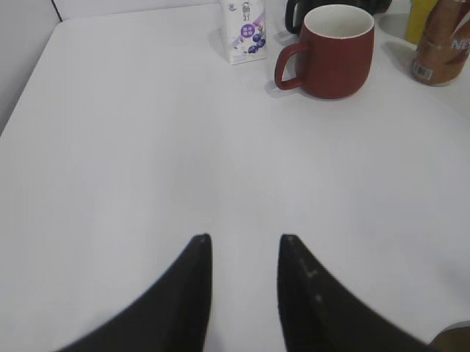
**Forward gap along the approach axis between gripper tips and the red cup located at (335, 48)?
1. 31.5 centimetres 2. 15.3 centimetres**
1

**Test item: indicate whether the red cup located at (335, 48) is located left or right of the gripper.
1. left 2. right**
2

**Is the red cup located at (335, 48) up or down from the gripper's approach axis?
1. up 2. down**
1

